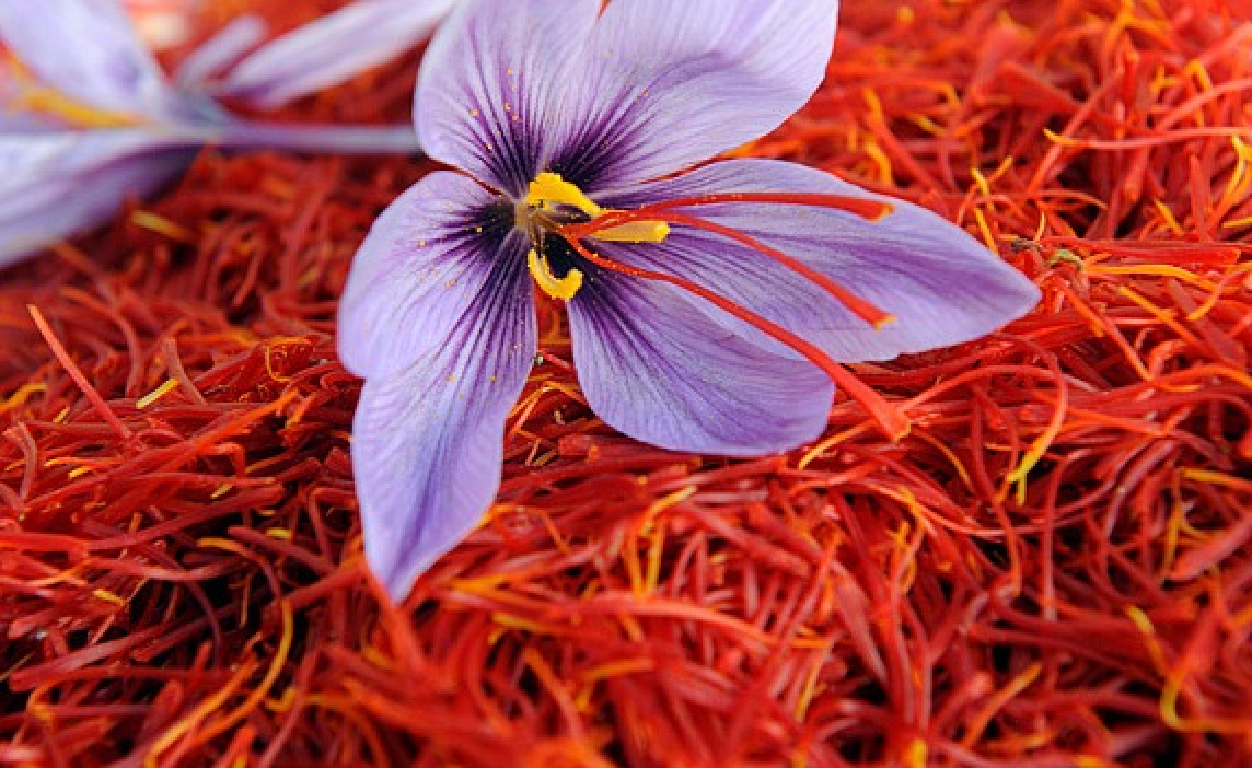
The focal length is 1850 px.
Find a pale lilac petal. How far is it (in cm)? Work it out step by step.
Position in the image: (835, 248)
Edge pixels: (603, 200), (1027, 309)
Size in the image = sqrt((1027 - 603)^2 + (309 - 200)^2) = 438 px
Physical size: about 3.2 cm
Distance = focal length * physical size / size in the image = 1850 * 3.2 / 438 = 13.5 cm
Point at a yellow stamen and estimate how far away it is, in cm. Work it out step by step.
Position in the image: (71, 110)
Edge pixels: (18, 97), (136, 123)
Size in the image = sqrt((136 - 18)^2 + (123 - 97)^2) = 121 px
Physical size: about 1.2 cm
Distance = focal length * physical size / size in the image = 1850 * 1.2 / 121 = 18.3 cm
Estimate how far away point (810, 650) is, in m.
0.128
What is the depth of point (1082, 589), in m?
0.130
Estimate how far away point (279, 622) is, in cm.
13.3
